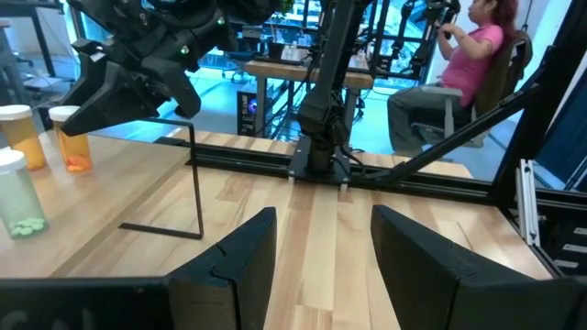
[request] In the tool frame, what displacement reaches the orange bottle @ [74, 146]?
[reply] 22.0cm to the left, 2.0cm down, 17.0cm forward
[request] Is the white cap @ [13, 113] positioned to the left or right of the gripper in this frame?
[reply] left
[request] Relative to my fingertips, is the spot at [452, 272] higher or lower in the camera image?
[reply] lower
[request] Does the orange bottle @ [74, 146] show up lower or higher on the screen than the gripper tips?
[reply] higher
